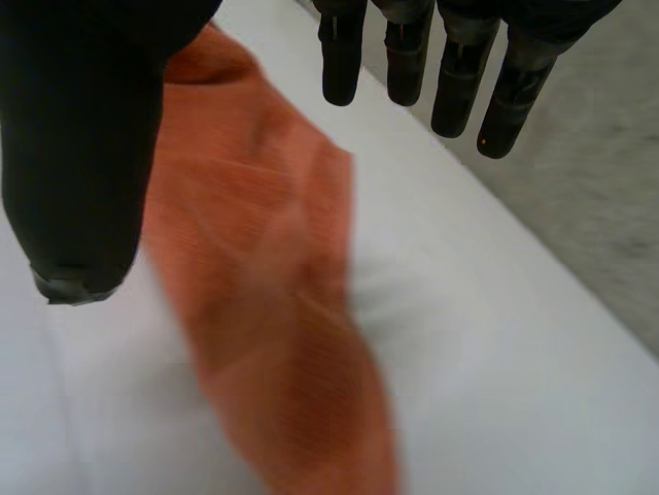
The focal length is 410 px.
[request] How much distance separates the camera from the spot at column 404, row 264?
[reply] 0.327 meters.
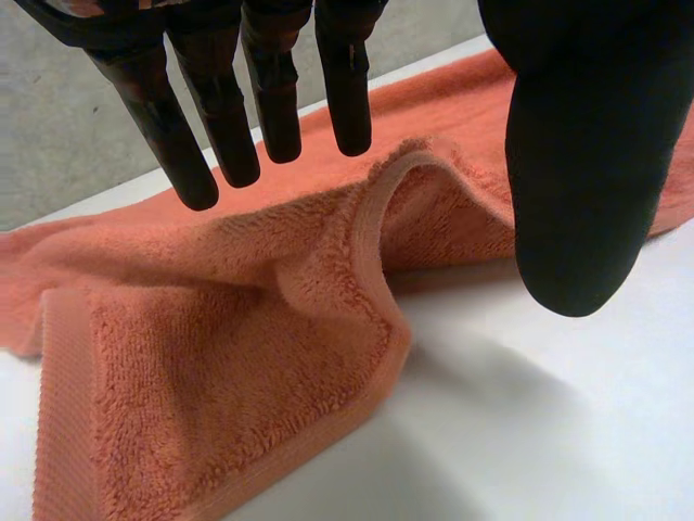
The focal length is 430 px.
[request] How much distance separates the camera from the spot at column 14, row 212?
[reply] 0.554 meters.
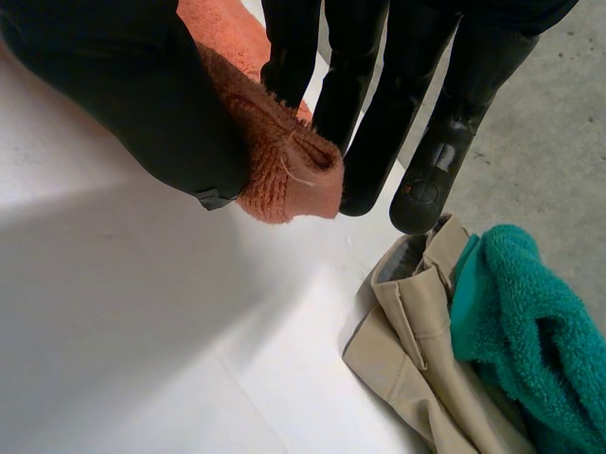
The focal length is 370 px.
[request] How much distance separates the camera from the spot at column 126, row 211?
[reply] 0.167 meters.
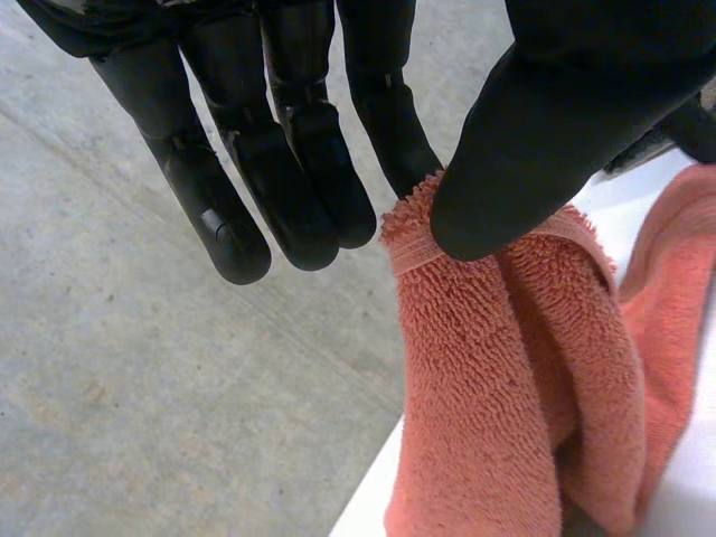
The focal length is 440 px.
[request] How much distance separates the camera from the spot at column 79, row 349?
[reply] 0.640 meters.
